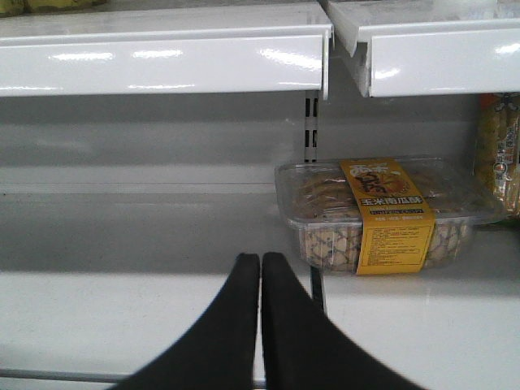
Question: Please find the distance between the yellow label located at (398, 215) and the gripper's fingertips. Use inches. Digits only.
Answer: 12.5

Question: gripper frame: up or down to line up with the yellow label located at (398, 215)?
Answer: down

